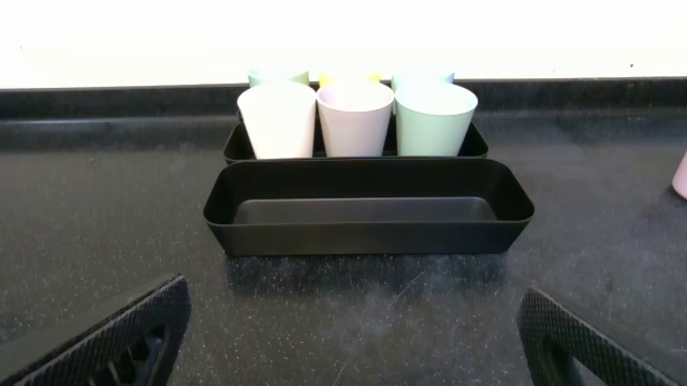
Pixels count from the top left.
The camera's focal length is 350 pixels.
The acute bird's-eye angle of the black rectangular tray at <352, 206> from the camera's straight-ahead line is 90°.
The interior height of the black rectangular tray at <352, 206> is 4.4 centimetres.
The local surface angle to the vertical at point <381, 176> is 2°.
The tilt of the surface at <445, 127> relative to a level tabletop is 81°.
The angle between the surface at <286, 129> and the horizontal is 89°.
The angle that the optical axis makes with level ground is 39°.
